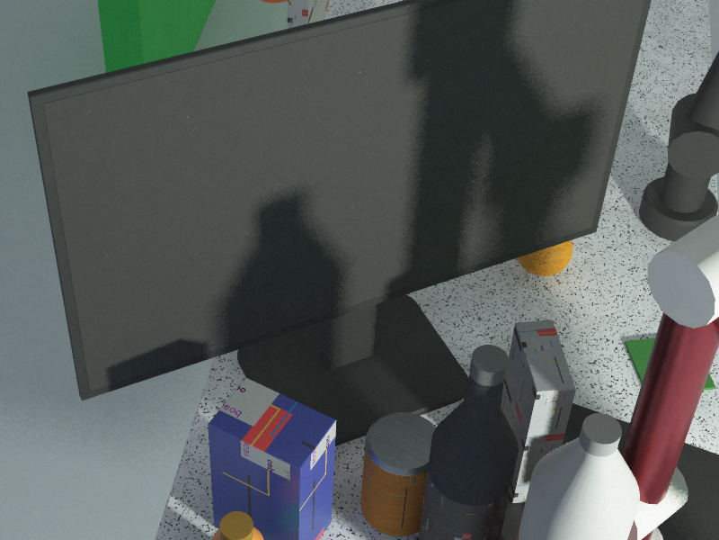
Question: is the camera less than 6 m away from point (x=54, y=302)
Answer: Yes

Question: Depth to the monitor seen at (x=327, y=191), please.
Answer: 1.21 m

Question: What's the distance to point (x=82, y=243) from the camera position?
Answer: 1.12 m

